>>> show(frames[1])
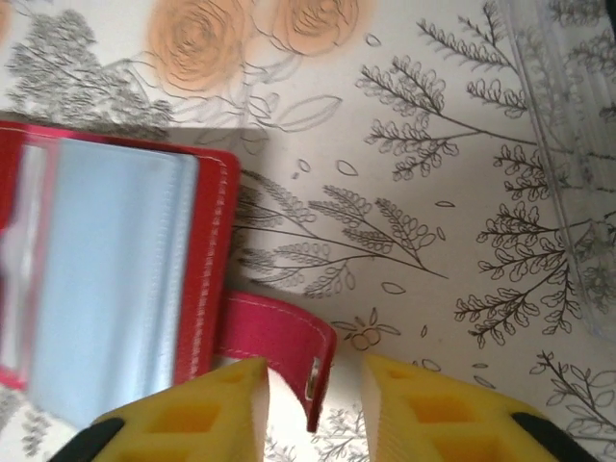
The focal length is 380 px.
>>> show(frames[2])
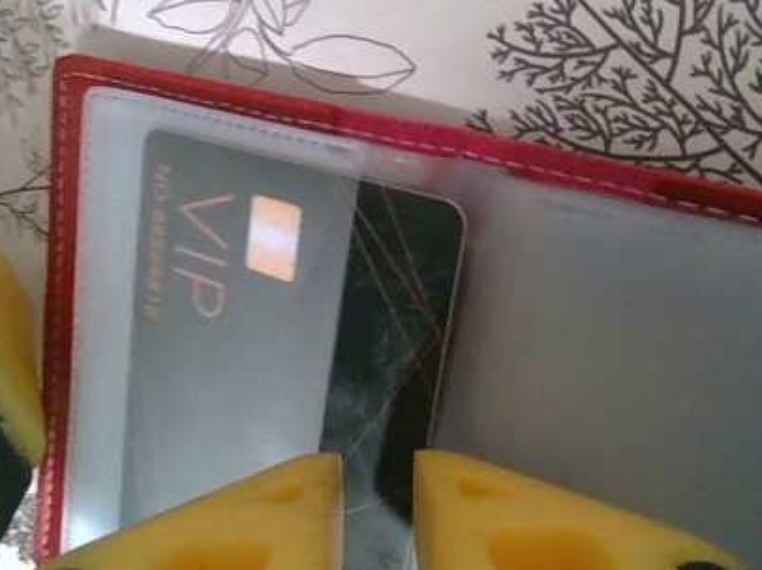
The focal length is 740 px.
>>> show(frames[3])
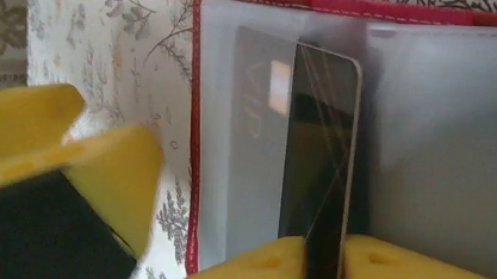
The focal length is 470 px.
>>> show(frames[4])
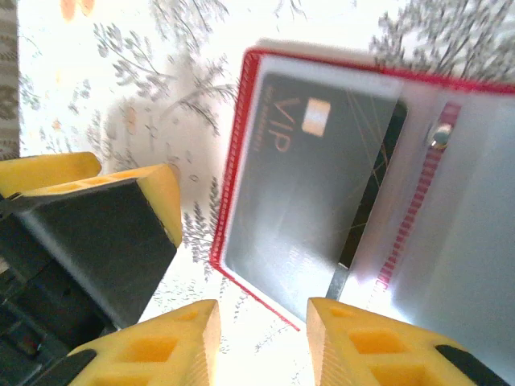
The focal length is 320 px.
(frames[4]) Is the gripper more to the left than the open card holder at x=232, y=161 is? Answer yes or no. No
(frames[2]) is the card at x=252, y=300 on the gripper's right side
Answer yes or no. No
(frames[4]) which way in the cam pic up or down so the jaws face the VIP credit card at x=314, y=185 Pointing the TCP at the VIP credit card at x=314, y=185 means moving it in the image up.
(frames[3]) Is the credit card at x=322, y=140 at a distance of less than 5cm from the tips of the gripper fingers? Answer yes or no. Yes
